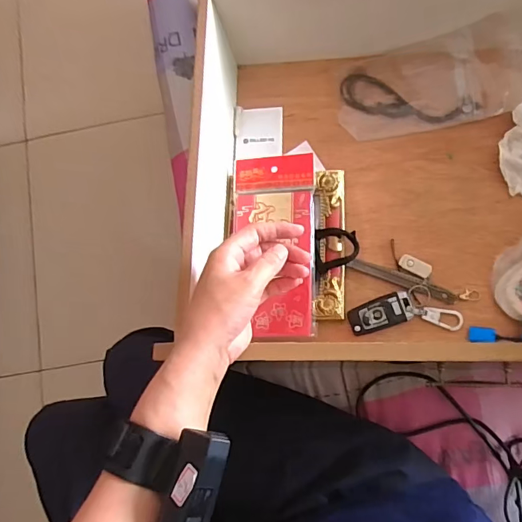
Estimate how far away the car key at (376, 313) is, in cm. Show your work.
Endpoints: (348, 323), (411, 302)
True size ≈ 7.4 cm
Size in the image = sqrt((411 - 348)^2 + (323 - 302)^2) = 66 px
Focal length ≈ 450 px
Depth = focal length * true size / size in the image = 450 * 7.4 / 66 = 50.5 cm
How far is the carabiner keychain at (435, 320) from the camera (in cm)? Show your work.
Endpoints: (414, 314), (463, 321)
True size ≈ 5.6 cm
Size in the image = sqrt((463 - 414)^2 + (321 - 314)^2) = 49 px
Depth = focal length * true size / size in the image = 450 * 5.6 / 49 = 51.4 cm
